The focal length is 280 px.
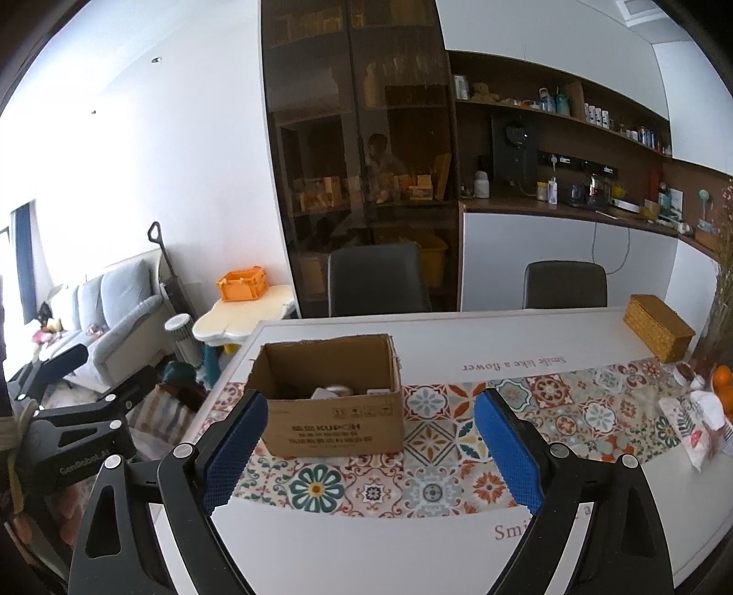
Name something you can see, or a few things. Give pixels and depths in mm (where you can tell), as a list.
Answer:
- tall dark glass cabinet (357, 151)
- patterned tile runner (572, 402): 465 mm
- white dining table (458, 329): 752 mm

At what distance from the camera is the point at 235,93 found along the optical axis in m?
1.22

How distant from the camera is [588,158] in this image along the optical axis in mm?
1150

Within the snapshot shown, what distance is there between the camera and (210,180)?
151.1 cm

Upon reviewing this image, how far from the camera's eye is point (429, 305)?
114.4cm

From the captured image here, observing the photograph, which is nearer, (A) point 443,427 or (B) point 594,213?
(A) point 443,427

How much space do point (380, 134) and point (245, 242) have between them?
111.9 cm

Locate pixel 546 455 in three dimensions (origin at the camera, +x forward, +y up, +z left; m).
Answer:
(0.069, -0.045, -0.056)

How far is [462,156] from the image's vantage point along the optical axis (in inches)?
51.72

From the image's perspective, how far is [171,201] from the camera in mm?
1577

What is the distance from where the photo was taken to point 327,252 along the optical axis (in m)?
1.45

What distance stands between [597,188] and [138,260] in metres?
3.22

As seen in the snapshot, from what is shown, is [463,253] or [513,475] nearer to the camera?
[513,475]

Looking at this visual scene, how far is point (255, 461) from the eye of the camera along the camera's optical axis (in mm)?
439

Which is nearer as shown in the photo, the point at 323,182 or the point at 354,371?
the point at 354,371

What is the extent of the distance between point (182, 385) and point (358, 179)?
1116 millimetres

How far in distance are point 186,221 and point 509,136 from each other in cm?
215.0

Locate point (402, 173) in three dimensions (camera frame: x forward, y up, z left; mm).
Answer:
(1229, 681, -153)
